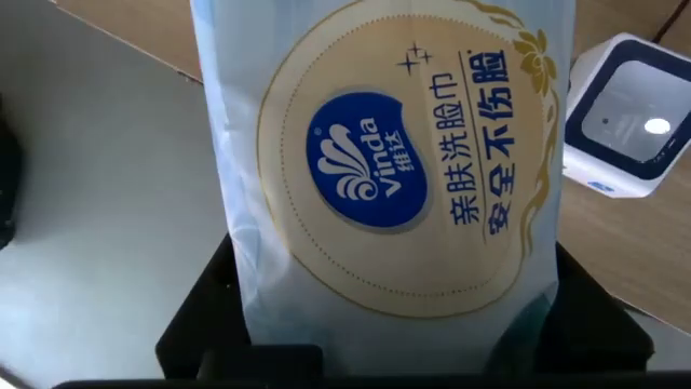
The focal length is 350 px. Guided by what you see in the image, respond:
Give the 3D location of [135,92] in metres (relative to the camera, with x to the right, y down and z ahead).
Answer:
(-0.631, -0.301, 1.064)

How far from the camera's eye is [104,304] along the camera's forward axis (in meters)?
1.216

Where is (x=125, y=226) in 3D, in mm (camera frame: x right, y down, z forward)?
(-708, 111, 1140)

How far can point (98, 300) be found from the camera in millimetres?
1219

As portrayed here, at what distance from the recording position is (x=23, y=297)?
1.288 metres

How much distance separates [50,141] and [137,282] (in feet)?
1.766

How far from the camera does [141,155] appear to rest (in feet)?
3.583

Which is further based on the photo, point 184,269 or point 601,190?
point 184,269

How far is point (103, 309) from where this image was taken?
1.221 metres

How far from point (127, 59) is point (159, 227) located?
1.693 ft

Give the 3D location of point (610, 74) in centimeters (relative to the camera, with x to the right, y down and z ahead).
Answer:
(21.5, -9.5, 28.4)

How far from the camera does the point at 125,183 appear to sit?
3.660 feet

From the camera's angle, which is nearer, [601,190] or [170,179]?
[601,190]

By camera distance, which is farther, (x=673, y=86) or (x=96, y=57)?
(x=96, y=57)

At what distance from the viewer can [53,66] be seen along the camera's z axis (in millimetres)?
1097

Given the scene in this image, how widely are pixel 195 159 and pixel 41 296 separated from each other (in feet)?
2.720

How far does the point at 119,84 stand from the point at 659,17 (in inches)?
48.63

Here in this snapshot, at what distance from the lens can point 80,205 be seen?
3.799 ft

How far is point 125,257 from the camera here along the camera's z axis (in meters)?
1.161

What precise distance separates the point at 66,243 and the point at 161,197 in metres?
0.420

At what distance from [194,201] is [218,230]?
0.115 meters
